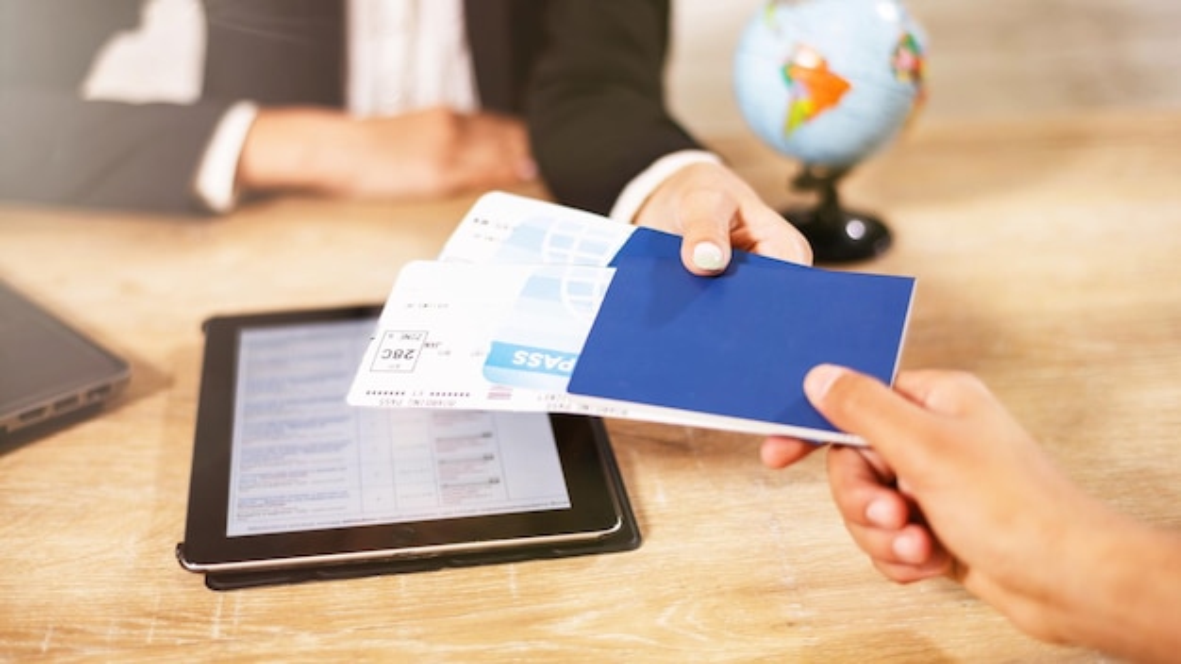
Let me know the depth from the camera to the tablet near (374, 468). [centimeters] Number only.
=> 74.1
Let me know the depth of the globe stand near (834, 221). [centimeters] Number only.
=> 94.5
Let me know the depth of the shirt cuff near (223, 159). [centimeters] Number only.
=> 99.6
